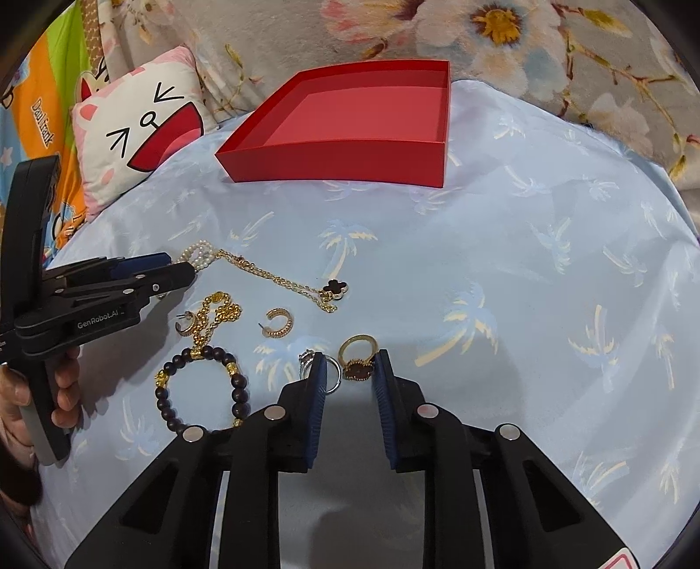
Input: How far is the point at (408, 185) from where the picture was taken (millimetres)? Leave out the unit.
Output: 221
Input: How far is the point at (191, 357) from where the picture was taken (millimetres)? Leave out the unit.
Output: 141
Input: How far is the point at (405, 338) from where the picture was taken (millimetres)? Leave out the unit.
Output: 136
Input: How far is the point at (237, 224) from where the picture was taken (millimetres)? Leave out the unit.
Output: 225
Input: How far is the point at (292, 475) from where the picture was taken (millimetres)? Leave out the unit.
Output: 99
Input: How far is the point at (155, 410) from where the picture was taken (millimetres)? Leave out the unit.
Output: 123
Input: If I'm looking through this camera, how far away is the point at (137, 235) (millimetres)? Leave out the unit.
Output: 261
Input: how far between the point at (405, 338) and the point at (292, 475)
Answer in millimetres. Leave out the unit.
Output: 87
